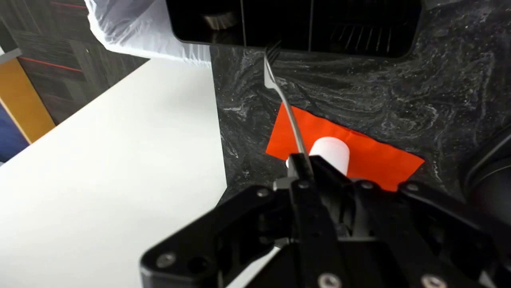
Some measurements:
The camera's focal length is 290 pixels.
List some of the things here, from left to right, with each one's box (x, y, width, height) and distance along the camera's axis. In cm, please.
white plastic bag: [85, 0, 126, 67], 78.4 cm
black utensil tray: [167, 0, 256, 58], 33.1 cm
orange napkin: [266, 104, 158, 87], 49.7 cm

